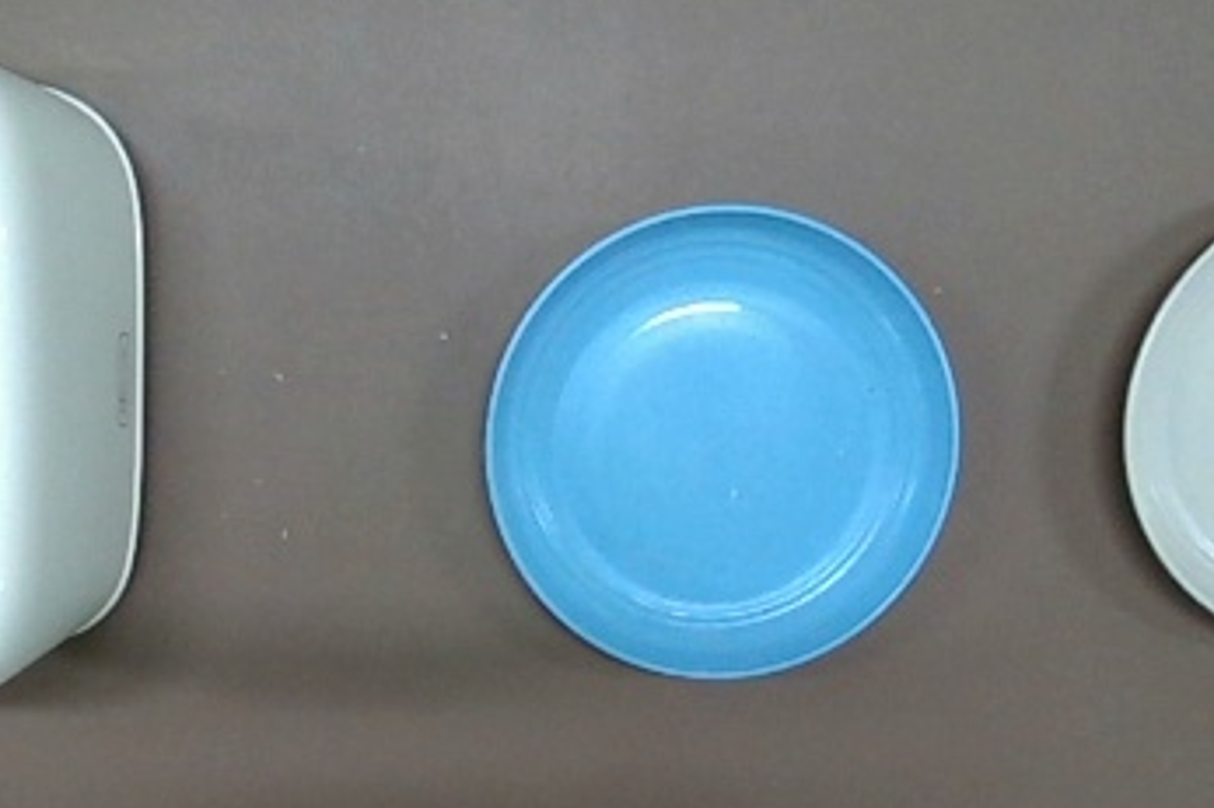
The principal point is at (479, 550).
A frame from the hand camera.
Q: Locate the white toaster in 3D relative to the camera. Output x, y, z in cm, where the axes are x right, y down, z forward.
A: [-14.7, -5.0, 44.5]
